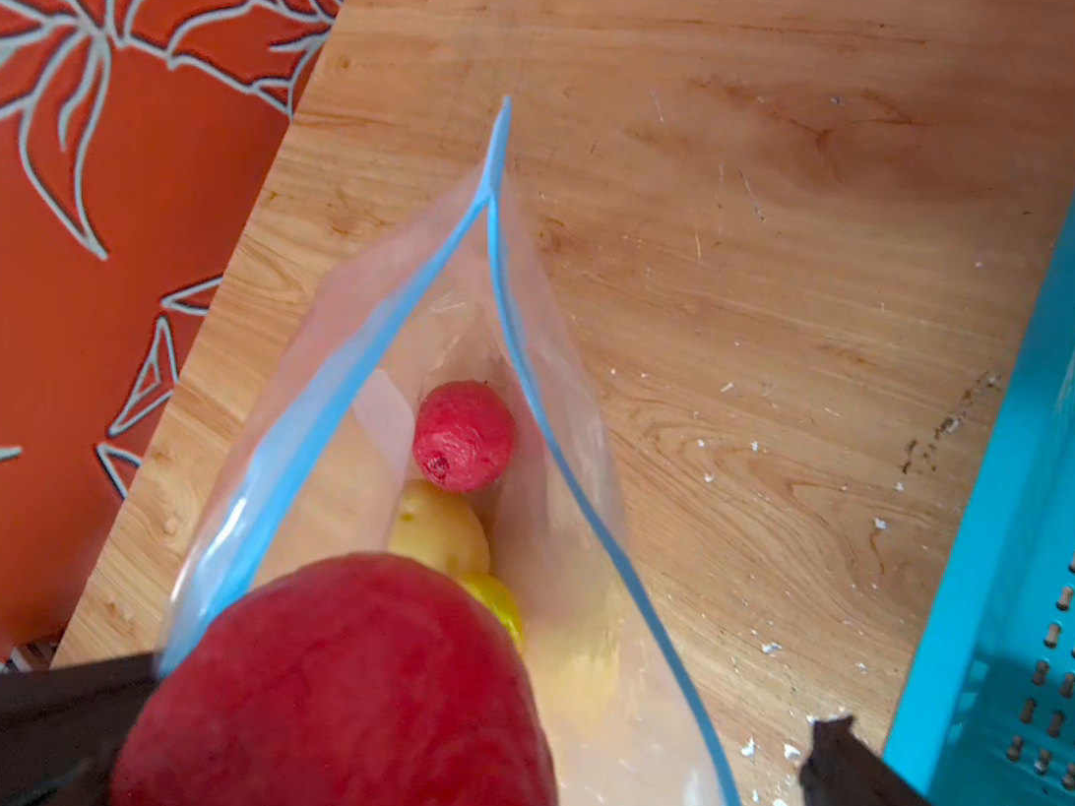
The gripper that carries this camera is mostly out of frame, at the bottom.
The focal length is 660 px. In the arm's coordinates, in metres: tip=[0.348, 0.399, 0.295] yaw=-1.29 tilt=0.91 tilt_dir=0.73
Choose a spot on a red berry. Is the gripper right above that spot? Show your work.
Red berry: at (463, 434)
Going straight down, the gripper lands at: (476, 760)
Error right in the picture ~ -0.130 m
Error up in the picture ~ 0.110 m
Picture right, in the arm's axes = (cos(yaw), sin(yaw)) = (cos(-1.29), sin(-1.29)) = (0.277, -0.961)
Picture up, in the arm's axes = (-sin(yaw), cos(yaw)) = (0.961, 0.277)
Move = error right * picture right + error up * picture up = -0.130 * (0.277, -0.961) + 0.110 * (0.961, 0.277) = (0.070, 0.155) m
Goal = tip + move = (0.348, 0.399) + (0.070, 0.155) = (0.418, 0.554) m
Distance to move = sqrt(0.070**2 + 0.155**2) = 0.170 m
Lined up (within 0.02 m)? 0.170 >= 0.02, so no
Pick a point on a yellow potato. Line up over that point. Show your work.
Yellow potato: at (437, 532)
Going straight down, the gripper lands at: (476, 760)
Error right in the picture ~ -0.151 m
Error up in the picture ~ 0.061 m
Picture right, in the arm's axes = (cos(yaw), sin(yaw)) = (cos(-1.29), sin(-1.29)) = (0.277, -0.961)
Picture up, in the arm's axes = (-sin(yaw), cos(yaw)) = (0.961, 0.277)
Move = error right * picture right + error up * picture up = -0.151 * (0.277, -0.961) + 0.061 * (0.961, 0.277) = (0.017, 0.162) m
Goal = tip + move = (0.348, 0.399) + (0.017, 0.162) = (0.365, 0.561) m
Distance to move = sqrt(0.017**2 + 0.162**2) = 0.163 m
Lined up before moving (within 0.02 m)? 0.163 >= 0.02, so no
